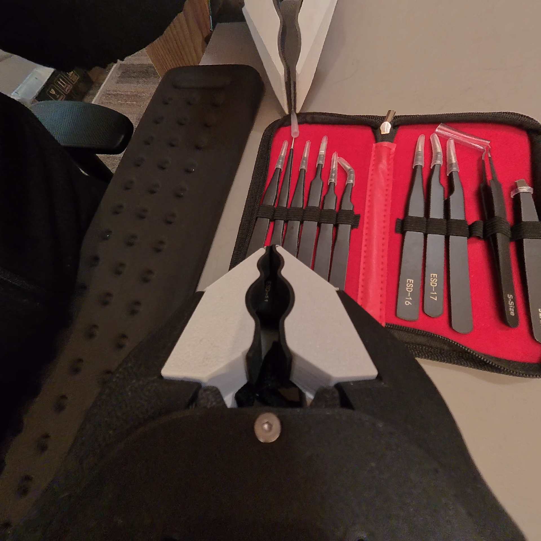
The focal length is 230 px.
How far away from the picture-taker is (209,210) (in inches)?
6.60

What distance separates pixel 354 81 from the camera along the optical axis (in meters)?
0.192

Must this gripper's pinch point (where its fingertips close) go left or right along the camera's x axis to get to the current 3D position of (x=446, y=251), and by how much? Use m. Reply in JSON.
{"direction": "right", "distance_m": 0.105}

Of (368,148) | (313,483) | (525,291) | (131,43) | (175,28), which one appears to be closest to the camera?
(313,483)

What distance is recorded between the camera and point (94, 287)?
15.5 cm

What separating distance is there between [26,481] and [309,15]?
323 mm

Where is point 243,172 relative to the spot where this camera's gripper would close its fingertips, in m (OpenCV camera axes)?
(-0.023, -0.066, 0.035)

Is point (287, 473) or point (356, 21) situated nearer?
point (287, 473)

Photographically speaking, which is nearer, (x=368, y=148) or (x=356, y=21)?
(x=368, y=148)

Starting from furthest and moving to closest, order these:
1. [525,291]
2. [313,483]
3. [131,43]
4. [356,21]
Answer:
[131,43] → [356,21] → [525,291] → [313,483]

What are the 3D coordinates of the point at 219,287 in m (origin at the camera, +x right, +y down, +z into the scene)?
(-0.022, 0.007, 0.097)

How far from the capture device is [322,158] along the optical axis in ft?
0.537

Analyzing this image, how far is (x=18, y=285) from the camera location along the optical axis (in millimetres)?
133

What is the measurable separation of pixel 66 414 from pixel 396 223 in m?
0.233

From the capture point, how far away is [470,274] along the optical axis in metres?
0.131

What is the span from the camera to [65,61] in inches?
9.97

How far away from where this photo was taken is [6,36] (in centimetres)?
21.3

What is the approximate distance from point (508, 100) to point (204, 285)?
25.6 centimetres

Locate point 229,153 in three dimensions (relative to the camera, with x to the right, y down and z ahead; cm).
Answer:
(-3.2, -9.2, 17.9)

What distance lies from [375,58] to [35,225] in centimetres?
29.2

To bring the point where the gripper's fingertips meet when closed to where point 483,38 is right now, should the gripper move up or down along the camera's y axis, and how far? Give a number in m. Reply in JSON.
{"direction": "up", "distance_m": 0.170}

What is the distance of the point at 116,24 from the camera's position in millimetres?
230

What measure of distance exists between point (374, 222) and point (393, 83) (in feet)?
0.425

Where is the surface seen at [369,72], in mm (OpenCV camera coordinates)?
(84, -167, 192)

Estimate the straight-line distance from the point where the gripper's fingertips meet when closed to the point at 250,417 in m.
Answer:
0.112

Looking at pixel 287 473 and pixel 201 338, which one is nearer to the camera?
pixel 287 473
